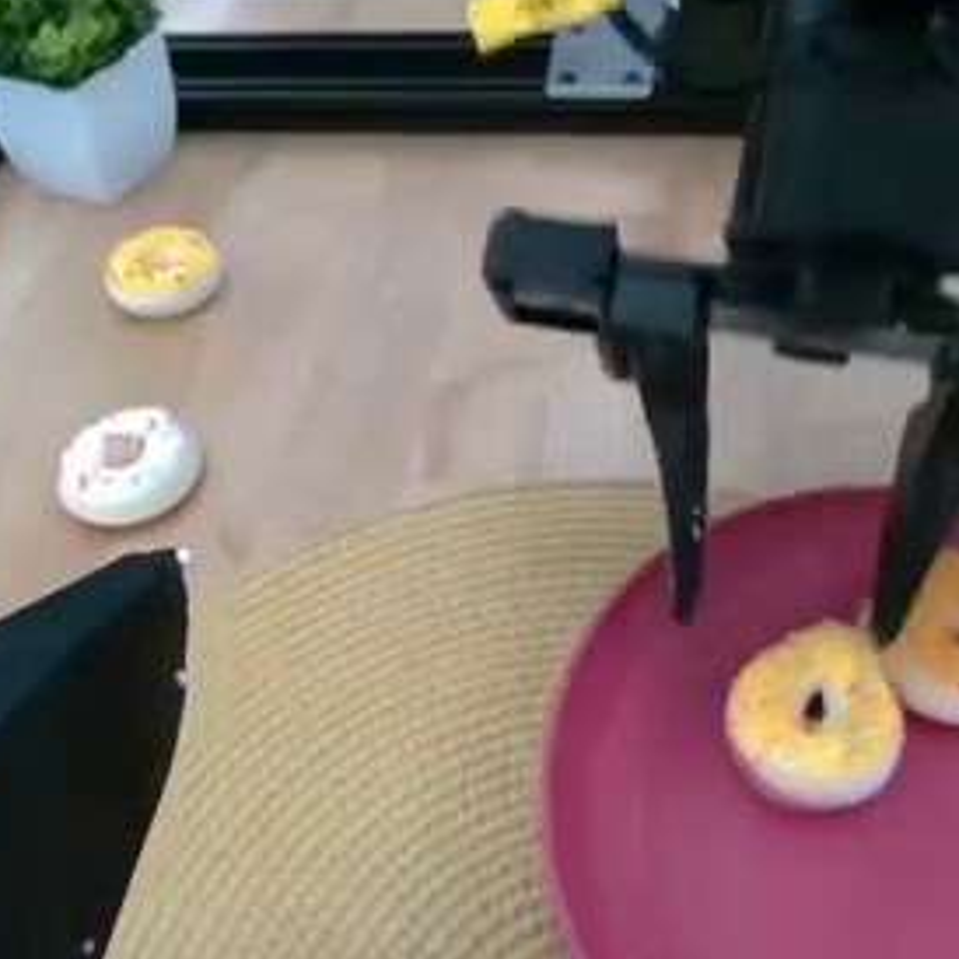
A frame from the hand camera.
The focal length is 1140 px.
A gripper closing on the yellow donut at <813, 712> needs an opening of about 4cm.
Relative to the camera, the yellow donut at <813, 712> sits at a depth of 29cm.
